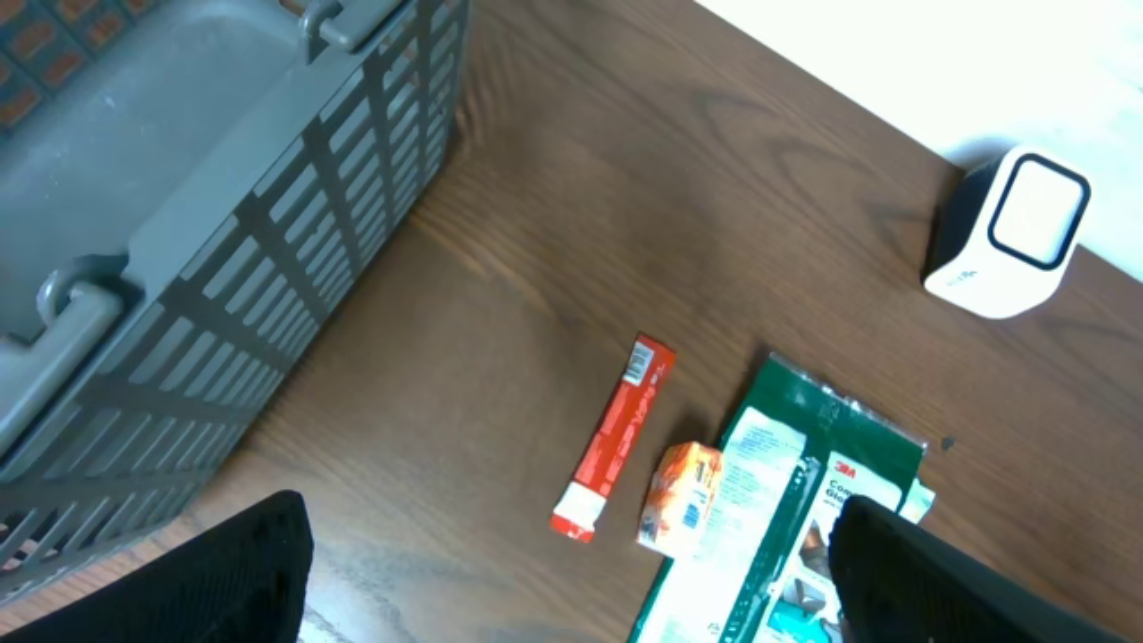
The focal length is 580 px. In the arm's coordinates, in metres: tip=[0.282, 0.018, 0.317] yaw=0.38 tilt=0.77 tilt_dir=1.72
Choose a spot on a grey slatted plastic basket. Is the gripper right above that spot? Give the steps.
Grey slatted plastic basket: at (175, 338)
Going straight down, the gripper lands at: (471, 500)
Offset right in the picture ~ -0.118 m
Offset up in the picture ~ 0.057 m
Picture right, in the arm's axes = (cos(yaw), sin(yaw)) = (cos(0.38), sin(0.38)) = (0.929, 0.371)
Picture up, in the arm's axes = (-sin(yaw), cos(yaw)) = (-0.371, 0.929)
Move = offset right * picture right + offset up * picture up = -0.118 * (0.929, 0.371) + 0.057 * (-0.371, 0.929) = (-0.131, 0.009) m
Goal = tip + move = (0.282, 0.018) + (-0.131, 0.009) = (0.151, 0.027) m
Distance to move = sqrt((-0.131)**2 + 0.009**2) = 0.131 m
Lined up (within 0.02 m)? 0.131 >= 0.02, so no
